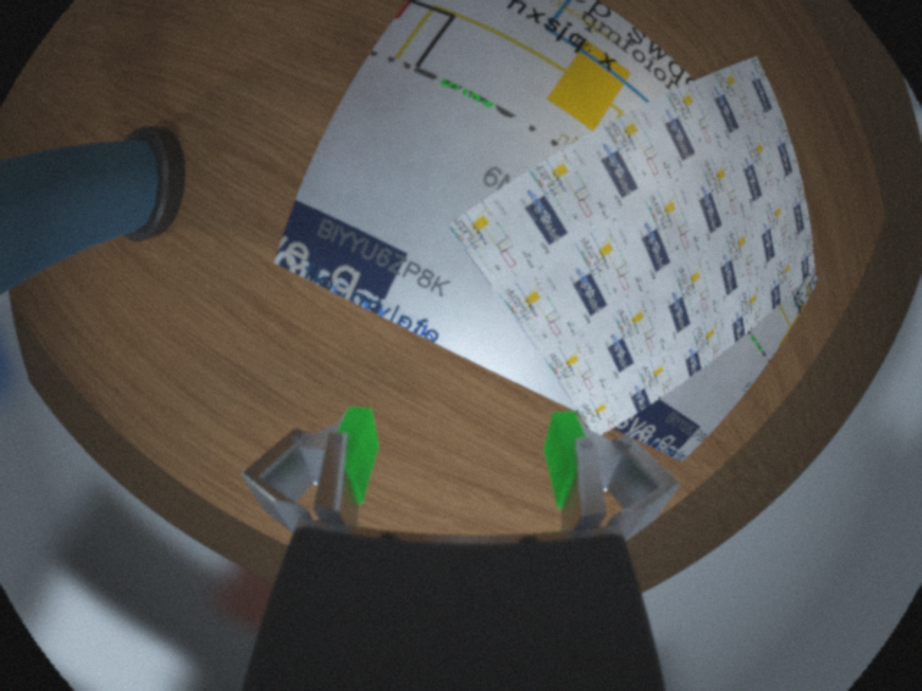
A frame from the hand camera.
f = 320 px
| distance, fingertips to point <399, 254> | 11.5 cm |
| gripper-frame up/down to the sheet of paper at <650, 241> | 6.1 cm up |
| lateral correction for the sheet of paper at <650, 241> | right |
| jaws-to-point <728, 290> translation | 20.9 cm right / 3.3 cm up / 10.4 cm forward |
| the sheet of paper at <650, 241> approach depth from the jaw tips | 10.2 cm |
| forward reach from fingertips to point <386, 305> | 9.8 cm |
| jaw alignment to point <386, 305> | 4.9 cm left / 1.3 cm up |
